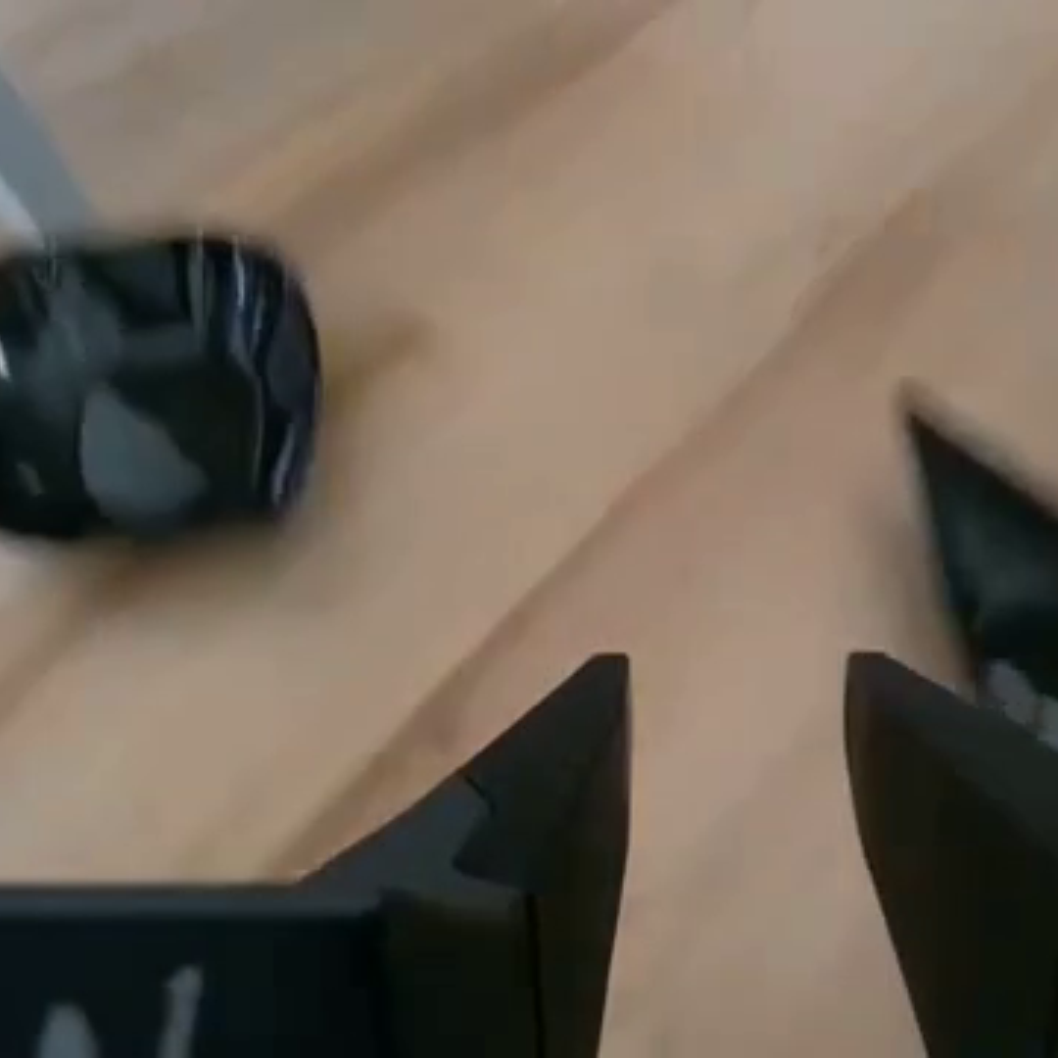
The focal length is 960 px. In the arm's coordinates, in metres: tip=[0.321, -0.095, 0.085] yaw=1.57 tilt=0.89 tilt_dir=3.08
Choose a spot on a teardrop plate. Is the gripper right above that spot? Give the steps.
Teardrop plate: at (1047, 601)
Where the gripper would land: (674, 878)
Gap right in the picture ≈ 0.081 m
Gap up in the picture ≈ 0.056 m
Picture right, in the arm's axes = (cos(yaw), sin(yaw)) = (cos(1.57), sin(1.57)) = (0.001, 1.000)
Picture up, in the arm's axes = (-sin(yaw), cos(yaw)) = (-1.000, 0.001)
Move = gap right × picture right + gap up × picture up = 0.081 × (0.001, 1.000) + 0.056 × (-1.000, 0.001) = (-0.056, 0.081) m
Target = tip + move = (0.321, -0.095) + (-0.056, 0.081) = (0.265, -0.014) m
Distance to move = √((-0.056)² + 0.081²) = 0.098 m
Lined up (within 0.02 m)? 0.098 ≥ 0.02, so no
